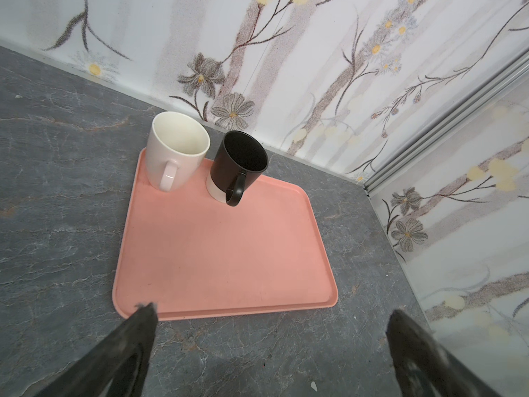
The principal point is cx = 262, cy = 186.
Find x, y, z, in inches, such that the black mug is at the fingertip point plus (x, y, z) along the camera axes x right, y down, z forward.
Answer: (-2.8, -2.3, 11.6)
